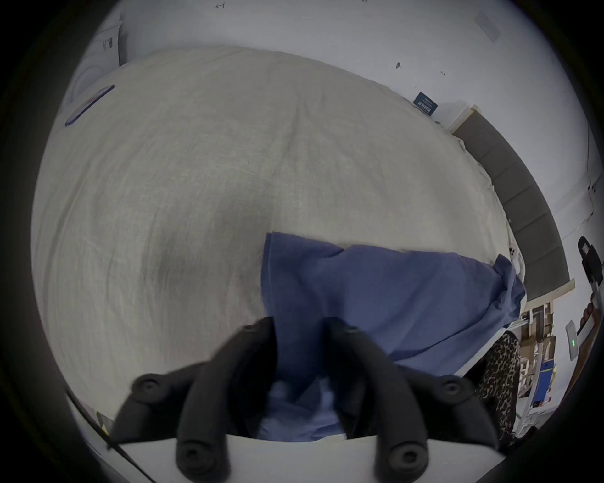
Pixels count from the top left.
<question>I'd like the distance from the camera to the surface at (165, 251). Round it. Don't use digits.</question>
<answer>ten centimetres</answer>
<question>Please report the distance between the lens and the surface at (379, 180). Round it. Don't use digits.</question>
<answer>twenty centimetres</answer>
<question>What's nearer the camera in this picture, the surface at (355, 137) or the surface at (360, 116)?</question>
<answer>the surface at (355, 137)</answer>
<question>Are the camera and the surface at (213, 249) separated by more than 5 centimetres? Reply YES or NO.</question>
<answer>YES</answer>
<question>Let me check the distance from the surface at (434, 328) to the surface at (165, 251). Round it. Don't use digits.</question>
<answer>twenty-eight centimetres</answer>
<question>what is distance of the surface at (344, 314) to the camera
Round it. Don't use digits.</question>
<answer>thirteen centimetres</answer>
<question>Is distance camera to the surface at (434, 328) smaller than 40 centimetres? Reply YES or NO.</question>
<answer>YES</answer>
